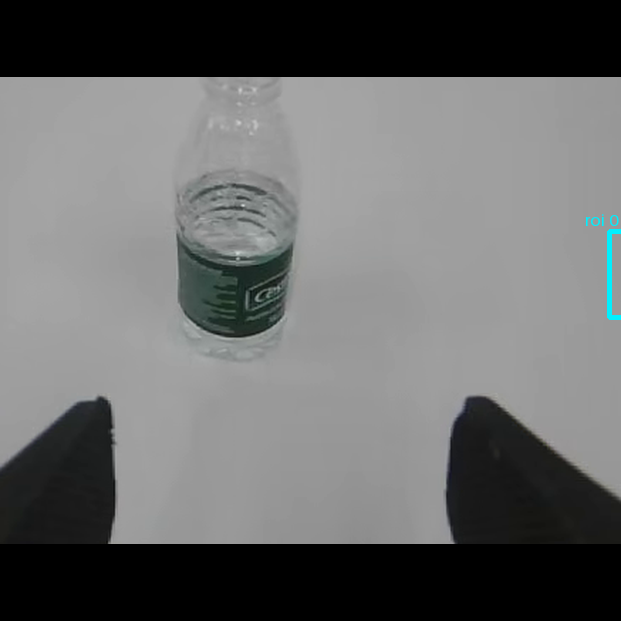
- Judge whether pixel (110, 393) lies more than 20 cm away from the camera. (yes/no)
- yes
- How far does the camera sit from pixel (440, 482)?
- approx. 34.8 cm
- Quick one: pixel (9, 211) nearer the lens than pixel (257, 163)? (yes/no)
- no
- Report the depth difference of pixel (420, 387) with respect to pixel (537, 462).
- approx. 28.8 cm
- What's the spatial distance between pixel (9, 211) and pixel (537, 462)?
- approx. 40.7 cm
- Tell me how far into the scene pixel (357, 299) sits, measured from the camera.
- approx. 41.6 cm
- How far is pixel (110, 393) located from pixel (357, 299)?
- approx. 15.2 cm
